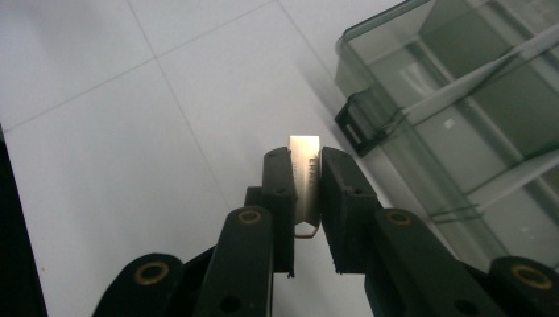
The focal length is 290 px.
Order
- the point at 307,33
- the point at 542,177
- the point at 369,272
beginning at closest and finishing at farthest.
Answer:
1. the point at 369,272
2. the point at 542,177
3. the point at 307,33

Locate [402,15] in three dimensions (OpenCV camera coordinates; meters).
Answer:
(0.064, -0.074, 0.147)

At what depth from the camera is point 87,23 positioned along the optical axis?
0.662 ft

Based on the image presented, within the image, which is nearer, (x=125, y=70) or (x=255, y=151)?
(x=255, y=151)

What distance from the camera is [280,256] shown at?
0.07m

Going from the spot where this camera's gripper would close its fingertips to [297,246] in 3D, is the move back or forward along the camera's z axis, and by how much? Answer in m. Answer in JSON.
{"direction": "forward", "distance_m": 0.038}

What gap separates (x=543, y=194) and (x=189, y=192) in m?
0.19

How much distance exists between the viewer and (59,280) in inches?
6.02

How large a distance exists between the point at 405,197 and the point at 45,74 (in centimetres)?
24.1

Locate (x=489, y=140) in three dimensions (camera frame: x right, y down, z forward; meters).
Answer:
(0.118, -0.010, 0.159)

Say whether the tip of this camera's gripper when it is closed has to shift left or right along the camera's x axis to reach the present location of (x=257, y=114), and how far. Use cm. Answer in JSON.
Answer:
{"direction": "left", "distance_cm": 2.2}

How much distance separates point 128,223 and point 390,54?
0.607 ft

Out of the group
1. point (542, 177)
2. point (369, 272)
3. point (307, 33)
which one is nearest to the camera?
point (369, 272)

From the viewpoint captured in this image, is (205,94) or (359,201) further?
(205,94)

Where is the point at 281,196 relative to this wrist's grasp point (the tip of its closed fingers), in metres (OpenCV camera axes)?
(-0.008, 0.003, -0.038)

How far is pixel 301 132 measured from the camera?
169 millimetres

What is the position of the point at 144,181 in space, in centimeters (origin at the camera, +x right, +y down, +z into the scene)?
(-7.8, 1.4, 16.6)

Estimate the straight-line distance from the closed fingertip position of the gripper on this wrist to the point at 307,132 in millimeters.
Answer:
61

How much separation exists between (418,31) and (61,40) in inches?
9.42

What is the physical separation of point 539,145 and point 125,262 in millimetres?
222

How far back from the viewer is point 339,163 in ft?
0.30

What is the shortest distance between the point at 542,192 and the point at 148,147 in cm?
21.9

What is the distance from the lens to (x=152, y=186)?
6.51 inches

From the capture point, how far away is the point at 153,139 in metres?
0.17

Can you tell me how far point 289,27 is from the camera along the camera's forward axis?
19.1 centimetres

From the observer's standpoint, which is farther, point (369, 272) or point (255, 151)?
point (255, 151)

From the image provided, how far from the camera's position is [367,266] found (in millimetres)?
72
